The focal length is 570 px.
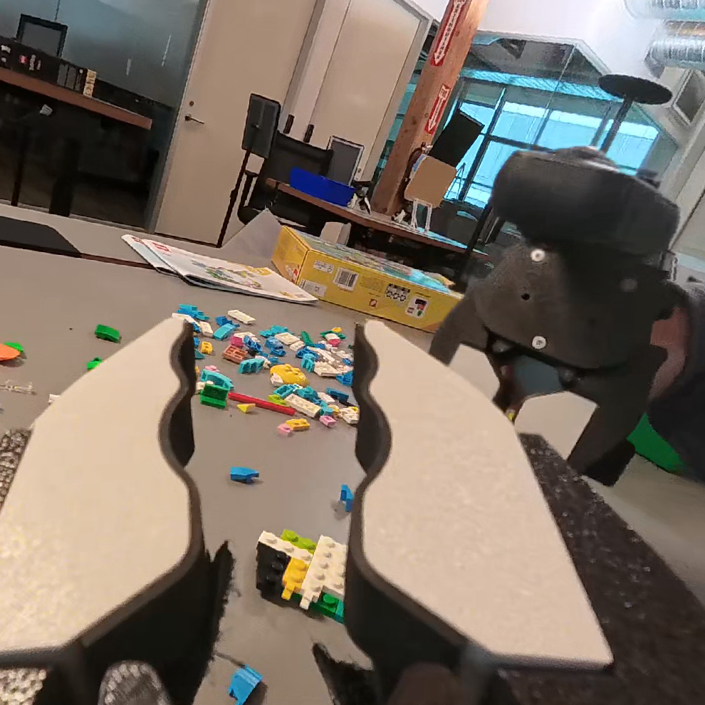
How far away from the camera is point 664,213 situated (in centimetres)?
24.0

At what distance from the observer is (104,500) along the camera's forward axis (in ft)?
0.247

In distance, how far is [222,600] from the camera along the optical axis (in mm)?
208

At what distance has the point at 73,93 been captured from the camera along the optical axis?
154.2 cm

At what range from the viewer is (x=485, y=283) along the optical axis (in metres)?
0.289

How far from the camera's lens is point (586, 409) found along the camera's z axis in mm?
260

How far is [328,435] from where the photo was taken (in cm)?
38.8

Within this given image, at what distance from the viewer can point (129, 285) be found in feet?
1.712

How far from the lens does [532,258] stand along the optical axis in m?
0.282
